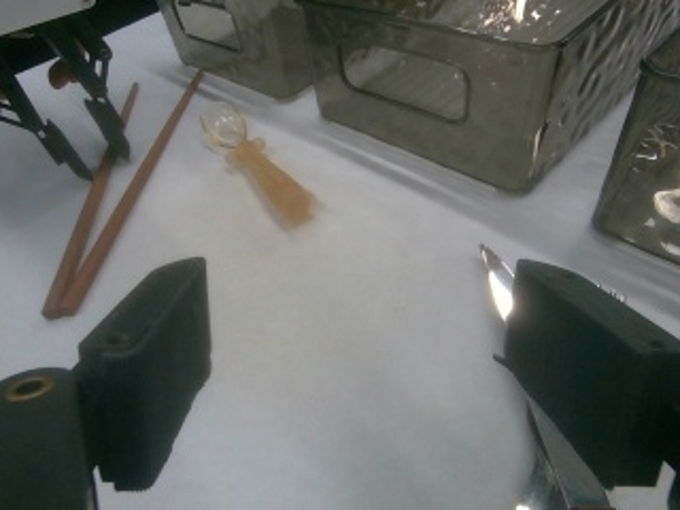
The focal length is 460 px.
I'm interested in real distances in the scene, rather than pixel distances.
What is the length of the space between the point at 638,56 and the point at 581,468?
224 mm

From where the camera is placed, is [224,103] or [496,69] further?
[224,103]

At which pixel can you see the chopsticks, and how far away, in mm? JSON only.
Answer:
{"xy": [117, 224], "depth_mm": 264}

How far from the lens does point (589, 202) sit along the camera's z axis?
8.90 inches

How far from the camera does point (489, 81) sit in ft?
0.665

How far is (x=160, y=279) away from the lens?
85mm

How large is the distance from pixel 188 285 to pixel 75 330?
0.166 metres

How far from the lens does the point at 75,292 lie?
0.229 m

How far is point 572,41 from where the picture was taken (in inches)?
7.22

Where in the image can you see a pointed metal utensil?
[502,287]

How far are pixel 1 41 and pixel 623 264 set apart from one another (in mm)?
328

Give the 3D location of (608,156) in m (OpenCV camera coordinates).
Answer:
(0.139, -0.051, 0.246)

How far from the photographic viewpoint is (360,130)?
0.950 ft

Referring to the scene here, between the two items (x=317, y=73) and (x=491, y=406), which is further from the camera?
(x=317, y=73)

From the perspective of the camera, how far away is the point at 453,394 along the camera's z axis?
17.1 cm

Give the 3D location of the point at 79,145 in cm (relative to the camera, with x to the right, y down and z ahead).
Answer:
(-19.4, -8.2, 33.3)

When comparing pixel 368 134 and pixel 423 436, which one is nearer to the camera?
pixel 423 436

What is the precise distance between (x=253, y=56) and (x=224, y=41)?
3.3 centimetres

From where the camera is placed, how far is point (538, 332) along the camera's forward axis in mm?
91
